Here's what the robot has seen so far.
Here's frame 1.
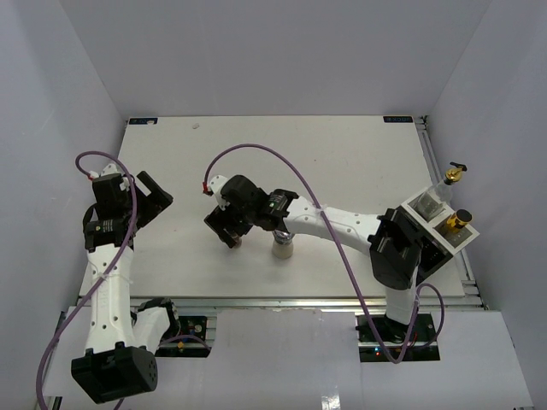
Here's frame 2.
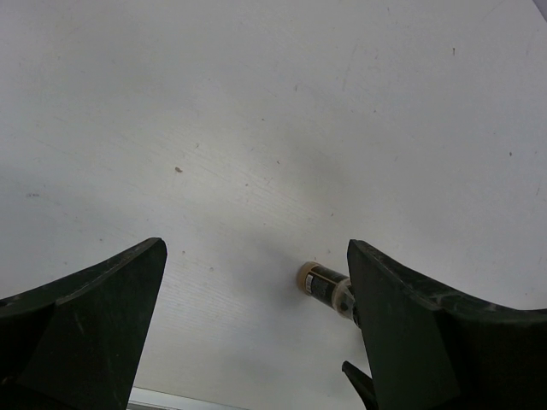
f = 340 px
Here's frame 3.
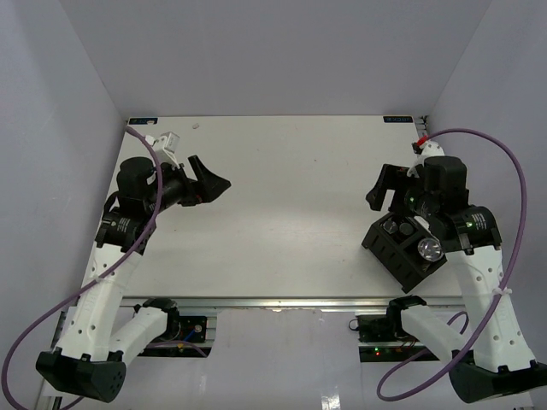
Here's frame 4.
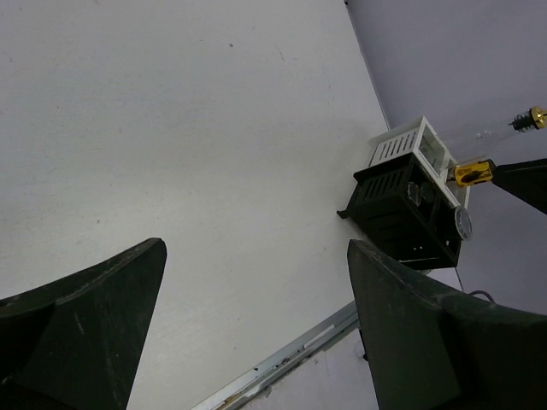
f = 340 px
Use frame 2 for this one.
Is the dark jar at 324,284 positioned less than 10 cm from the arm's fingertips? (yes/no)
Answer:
no
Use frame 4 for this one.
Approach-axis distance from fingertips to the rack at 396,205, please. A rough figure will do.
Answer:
27 cm
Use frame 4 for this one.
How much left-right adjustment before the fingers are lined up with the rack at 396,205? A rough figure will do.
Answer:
right by 21 cm
